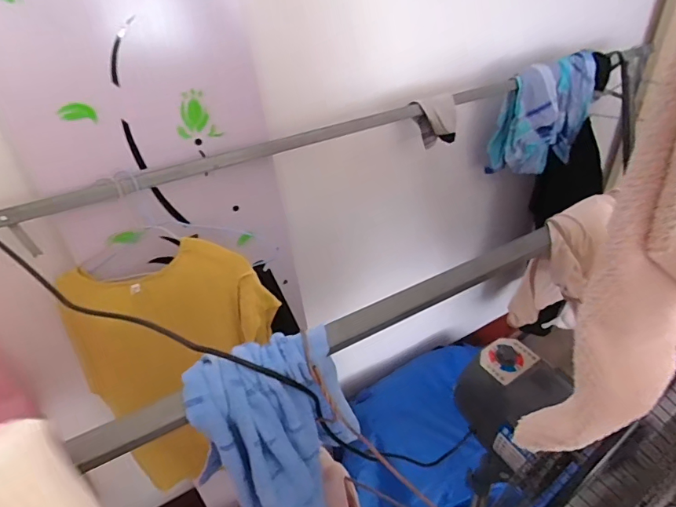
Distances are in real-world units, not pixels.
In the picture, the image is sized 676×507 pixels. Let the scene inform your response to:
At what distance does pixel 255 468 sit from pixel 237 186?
59.3 centimetres

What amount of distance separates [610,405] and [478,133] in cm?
95.1

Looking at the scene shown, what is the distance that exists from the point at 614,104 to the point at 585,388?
1.052 m

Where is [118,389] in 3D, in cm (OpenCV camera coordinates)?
(-42.3, 26.5, 89.7)

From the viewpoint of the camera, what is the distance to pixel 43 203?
72.3 cm

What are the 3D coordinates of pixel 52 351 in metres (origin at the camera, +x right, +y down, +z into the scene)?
(-0.583, 0.203, 0.959)

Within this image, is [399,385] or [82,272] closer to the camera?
[82,272]

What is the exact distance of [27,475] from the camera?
28.5 centimetres

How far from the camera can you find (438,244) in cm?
138.1

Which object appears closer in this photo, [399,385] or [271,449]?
[271,449]

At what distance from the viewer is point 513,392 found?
598 mm

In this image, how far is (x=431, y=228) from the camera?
1.335 meters

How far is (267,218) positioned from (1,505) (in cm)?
72.8

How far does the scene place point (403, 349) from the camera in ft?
5.194

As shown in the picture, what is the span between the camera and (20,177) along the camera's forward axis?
2.434 ft

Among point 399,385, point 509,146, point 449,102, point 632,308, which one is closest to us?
point 632,308

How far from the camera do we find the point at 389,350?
5.196 feet

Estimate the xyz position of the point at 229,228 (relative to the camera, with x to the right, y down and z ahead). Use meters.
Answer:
(-0.217, -0.050, 0.918)

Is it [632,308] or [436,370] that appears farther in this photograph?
[436,370]

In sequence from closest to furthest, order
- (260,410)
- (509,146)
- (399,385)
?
1. (260,410)
2. (509,146)
3. (399,385)

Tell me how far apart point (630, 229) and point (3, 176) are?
33.45 inches

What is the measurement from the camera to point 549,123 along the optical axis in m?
1.052

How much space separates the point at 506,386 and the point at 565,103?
79.6 cm
